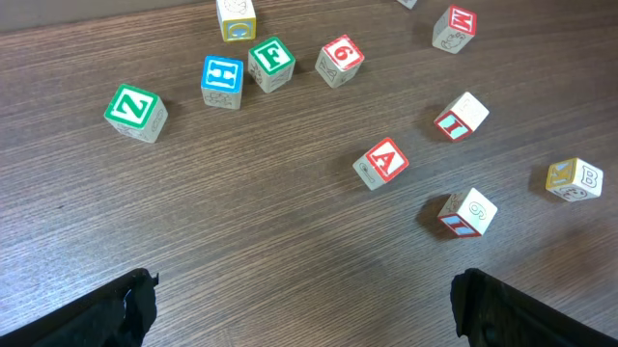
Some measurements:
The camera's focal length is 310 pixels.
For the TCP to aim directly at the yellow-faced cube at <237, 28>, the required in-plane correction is 64 mm left and 67 mm up.
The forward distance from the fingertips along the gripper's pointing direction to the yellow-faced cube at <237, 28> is 233 mm.
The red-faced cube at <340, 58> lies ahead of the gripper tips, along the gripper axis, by 218 mm.
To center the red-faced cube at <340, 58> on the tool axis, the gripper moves 26 mm right and 43 mm up.
